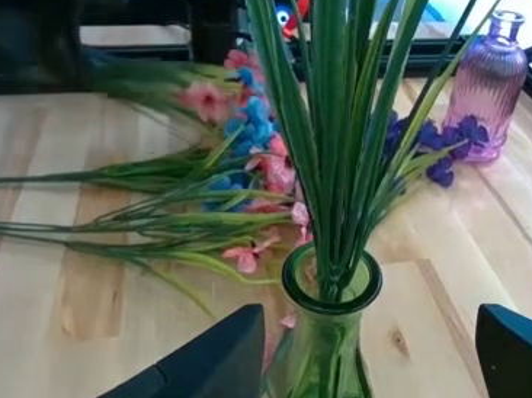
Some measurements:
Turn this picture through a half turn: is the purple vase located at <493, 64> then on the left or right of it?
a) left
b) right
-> a
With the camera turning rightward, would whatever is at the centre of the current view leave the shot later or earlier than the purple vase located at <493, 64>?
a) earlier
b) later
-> a
